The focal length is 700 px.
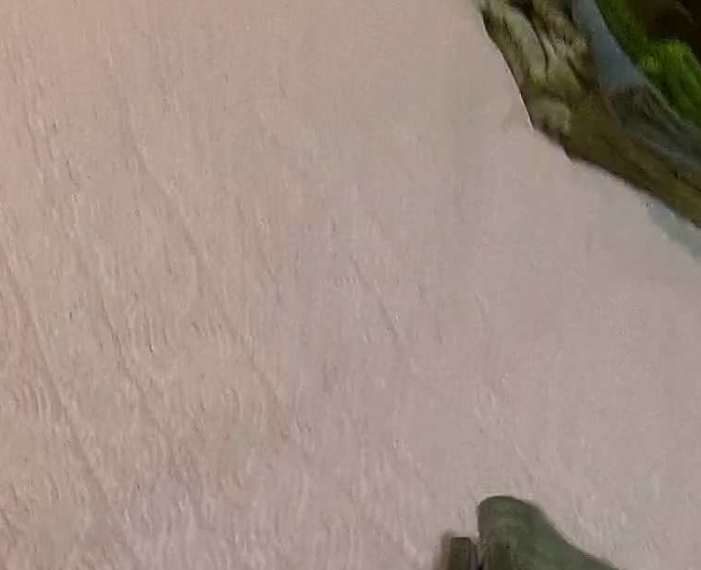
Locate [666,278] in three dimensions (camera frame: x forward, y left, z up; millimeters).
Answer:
(436, -212, 9)

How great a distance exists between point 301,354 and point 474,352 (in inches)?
3.20

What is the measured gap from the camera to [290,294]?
0.834 feet

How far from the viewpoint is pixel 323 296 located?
0.262 meters

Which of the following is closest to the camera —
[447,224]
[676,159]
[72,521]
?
[72,521]

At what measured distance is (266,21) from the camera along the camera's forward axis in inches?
15.30

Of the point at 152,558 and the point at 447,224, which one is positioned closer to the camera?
the point at 152,558

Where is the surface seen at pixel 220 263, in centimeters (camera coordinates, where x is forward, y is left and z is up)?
(24.7, 4.7, 0.8)

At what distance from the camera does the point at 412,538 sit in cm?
20.5

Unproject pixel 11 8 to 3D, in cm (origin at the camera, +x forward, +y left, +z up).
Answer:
(29.1, 16.7, 13.7)

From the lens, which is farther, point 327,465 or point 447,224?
point 447,224

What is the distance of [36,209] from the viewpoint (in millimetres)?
222

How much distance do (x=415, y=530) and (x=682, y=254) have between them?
1.215ft

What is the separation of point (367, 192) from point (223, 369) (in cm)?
13.5

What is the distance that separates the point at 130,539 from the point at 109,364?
0.055m

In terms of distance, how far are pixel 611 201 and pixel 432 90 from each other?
155 millimetres

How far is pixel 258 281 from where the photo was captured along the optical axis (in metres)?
0.251

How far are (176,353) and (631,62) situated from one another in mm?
406

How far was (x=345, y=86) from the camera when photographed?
0.380 m

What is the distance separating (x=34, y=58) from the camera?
275 millimetres

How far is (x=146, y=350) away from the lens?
8.19 inches

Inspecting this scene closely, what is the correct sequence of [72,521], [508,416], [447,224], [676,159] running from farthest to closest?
[676,159], [447,224], [508,416], [72,521]

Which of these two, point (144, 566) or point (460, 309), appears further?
point (460, 309)
